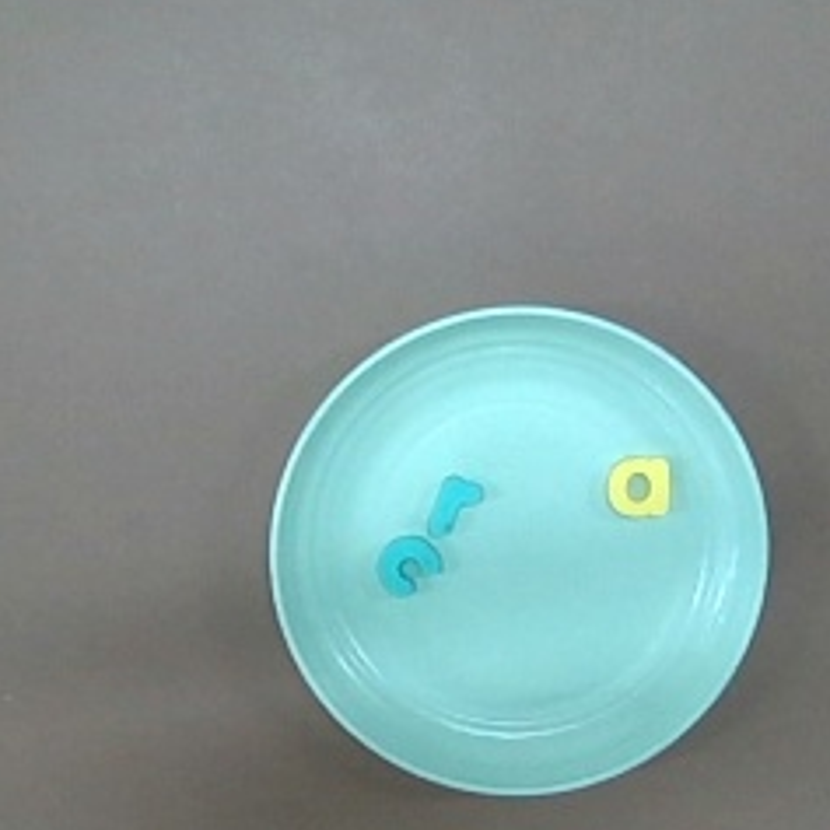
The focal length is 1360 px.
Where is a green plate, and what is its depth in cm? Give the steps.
Position in the image: (513, 604)
Edges: (271, 551), (768, 551)
Size in the image = 768 - 271 = 497 px
Physical size: about 19.7 cm
Depth = focal length * physical size / size in the image = 1360 * 19.7 / 497 = 53.9 cm
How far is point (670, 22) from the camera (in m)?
0.537
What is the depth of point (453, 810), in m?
0.577
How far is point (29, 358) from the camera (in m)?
0.552
